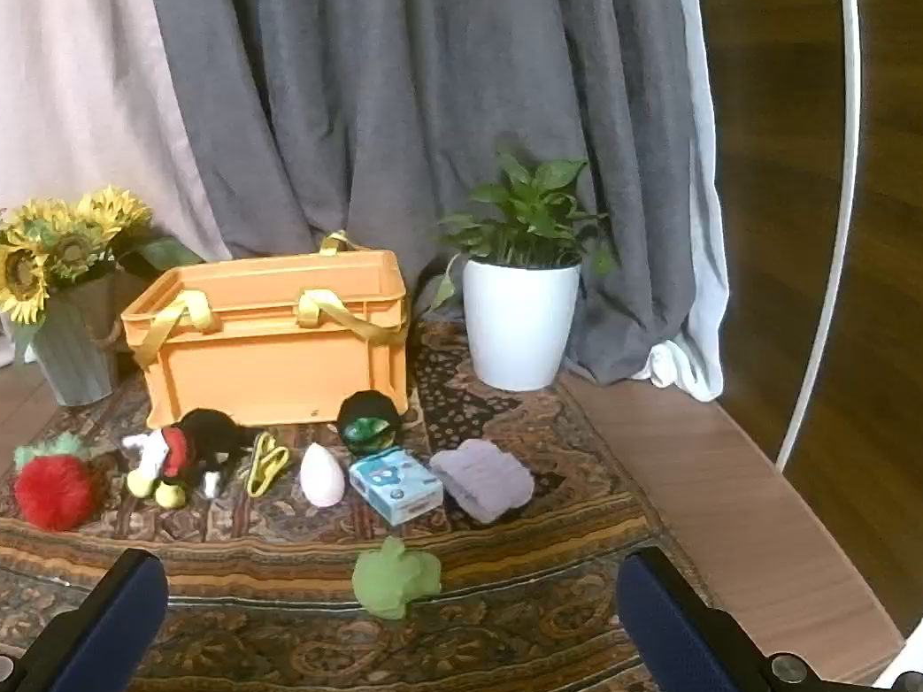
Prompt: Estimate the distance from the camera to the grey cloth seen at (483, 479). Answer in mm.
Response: 440 millimeters

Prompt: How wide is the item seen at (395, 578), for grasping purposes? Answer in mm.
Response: 63 millimeters

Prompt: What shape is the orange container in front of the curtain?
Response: It is a rectangular box with an open top.

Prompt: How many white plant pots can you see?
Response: Just one

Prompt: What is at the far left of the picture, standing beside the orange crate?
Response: A vase of sunflowers

